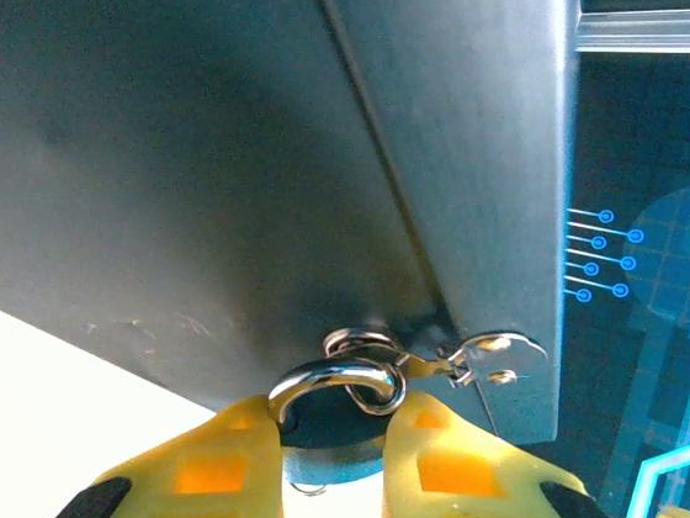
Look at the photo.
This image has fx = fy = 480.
In this image, is point (665, 306) over 470 mm away from the camera? Reply YES or NO.
YES

Please determine whether point (48, 434) is closer to the camera than the small bluish padlock at pixel (330, 433). Reply YES or NO.
NO

From this vantage point, how far off is point (388, 468)? No need to be exact.
66 mm

How long would a straight line from point (665, 306) to the small bluish padlock at pixel (330, 433) be? No need to be exact.
665 mm

Looking at this photo, what's the depth of point (492, 465)? No need to be exact.
66 mm

Which of point (624, 255) and point (42, 369) is the camera farther from?
point (624, 255)

